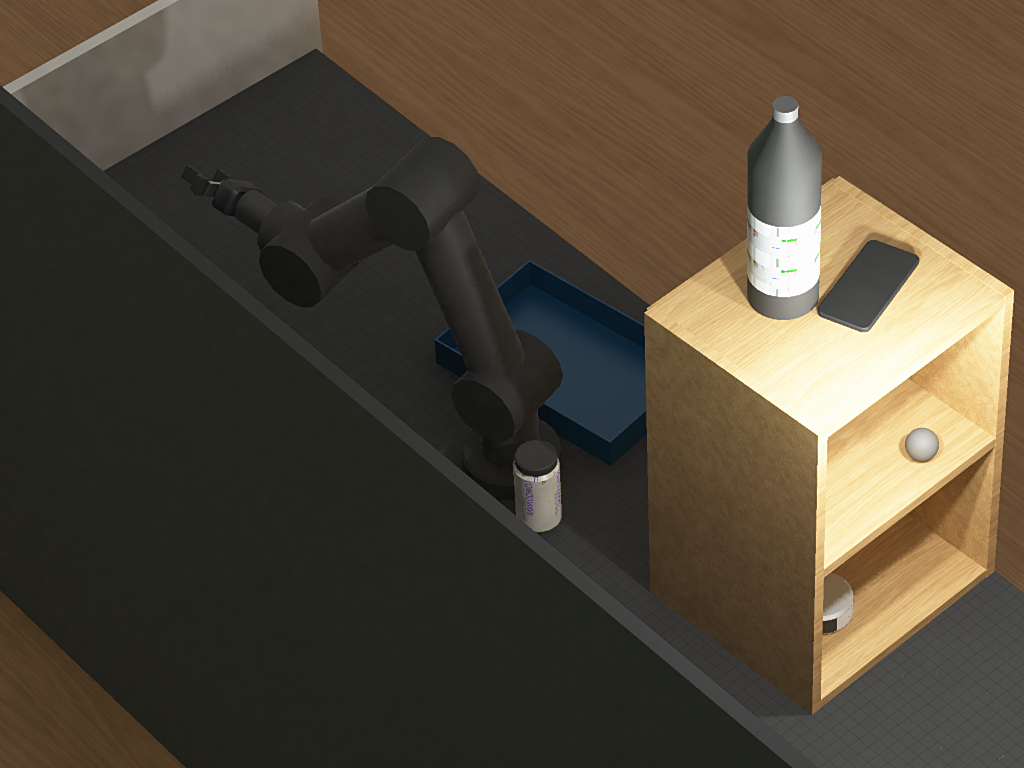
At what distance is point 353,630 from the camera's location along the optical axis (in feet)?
16.85

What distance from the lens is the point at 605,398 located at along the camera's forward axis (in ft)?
18.09

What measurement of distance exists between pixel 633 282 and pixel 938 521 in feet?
4.55

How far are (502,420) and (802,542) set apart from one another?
548 millimetres

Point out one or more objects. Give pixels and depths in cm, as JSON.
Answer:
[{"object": "phone", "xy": [868, 286], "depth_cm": 490.5}, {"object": "bottle", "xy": [784, 216], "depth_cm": 475.8}]

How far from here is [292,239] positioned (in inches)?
208.19

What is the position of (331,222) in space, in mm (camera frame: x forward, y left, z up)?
(5255, 236, 211)

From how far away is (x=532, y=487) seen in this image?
5.28 m

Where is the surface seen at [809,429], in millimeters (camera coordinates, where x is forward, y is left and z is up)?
(4752, -352, -54)

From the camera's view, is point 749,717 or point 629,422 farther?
point 629,422

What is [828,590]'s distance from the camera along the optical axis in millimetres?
5191

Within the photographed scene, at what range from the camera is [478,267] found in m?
5.21

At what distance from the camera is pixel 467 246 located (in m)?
5.19

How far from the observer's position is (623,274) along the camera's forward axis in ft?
21.61

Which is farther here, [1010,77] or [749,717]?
[1010,77]

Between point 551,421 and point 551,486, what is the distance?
0.647 ft

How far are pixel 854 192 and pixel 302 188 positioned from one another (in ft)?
3.58

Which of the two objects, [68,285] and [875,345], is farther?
[68,285]
